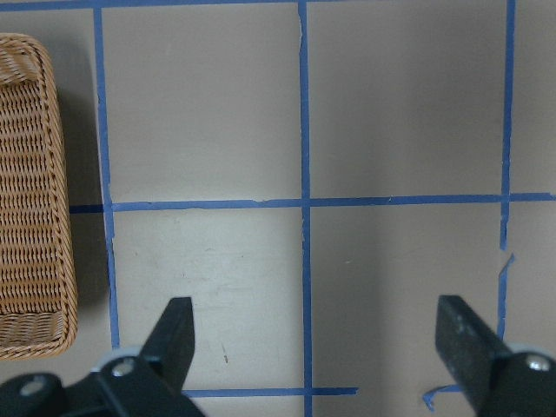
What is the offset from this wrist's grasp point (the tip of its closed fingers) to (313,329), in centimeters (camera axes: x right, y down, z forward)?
(2.3, 11.2, 34.1)

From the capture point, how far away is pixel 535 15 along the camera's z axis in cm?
46.7

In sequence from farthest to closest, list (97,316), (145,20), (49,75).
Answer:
(97,316) → (145,20) → (49,75)

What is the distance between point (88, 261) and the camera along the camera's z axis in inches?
19.45

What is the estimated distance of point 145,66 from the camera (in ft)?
1.553

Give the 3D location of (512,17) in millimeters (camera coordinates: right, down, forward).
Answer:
(263, -219, 467)

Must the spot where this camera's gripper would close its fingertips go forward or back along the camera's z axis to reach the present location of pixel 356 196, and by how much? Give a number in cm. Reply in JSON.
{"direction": "forward", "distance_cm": 32.7}

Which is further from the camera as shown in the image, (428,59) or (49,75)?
(428,59)

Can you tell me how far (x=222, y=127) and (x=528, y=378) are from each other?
429 millimetres

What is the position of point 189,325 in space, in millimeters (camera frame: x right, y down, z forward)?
(-32, 40, 138)

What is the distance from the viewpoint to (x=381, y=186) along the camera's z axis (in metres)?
0.485

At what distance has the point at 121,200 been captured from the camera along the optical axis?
48.7 centimetres

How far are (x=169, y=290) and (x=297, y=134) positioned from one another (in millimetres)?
245

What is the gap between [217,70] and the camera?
0.474m

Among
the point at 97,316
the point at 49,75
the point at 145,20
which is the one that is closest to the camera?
the point at 49,75

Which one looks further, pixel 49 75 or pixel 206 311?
pixel 206 311

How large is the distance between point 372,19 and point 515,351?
17.37 inches

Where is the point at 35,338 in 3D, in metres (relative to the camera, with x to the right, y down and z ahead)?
(-0.281, 0.148, 0.456)

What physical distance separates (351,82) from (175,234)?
276mm

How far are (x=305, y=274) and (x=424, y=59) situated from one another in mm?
289

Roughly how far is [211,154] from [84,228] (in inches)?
7.02

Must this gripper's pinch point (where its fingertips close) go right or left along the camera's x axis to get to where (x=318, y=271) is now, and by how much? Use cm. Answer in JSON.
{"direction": "right", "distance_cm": 2.9}

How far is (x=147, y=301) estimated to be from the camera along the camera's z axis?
498 mm

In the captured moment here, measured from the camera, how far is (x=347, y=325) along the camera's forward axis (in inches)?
19.67

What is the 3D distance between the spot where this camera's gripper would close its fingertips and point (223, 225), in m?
0.342

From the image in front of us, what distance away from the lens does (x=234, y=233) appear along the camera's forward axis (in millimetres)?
490
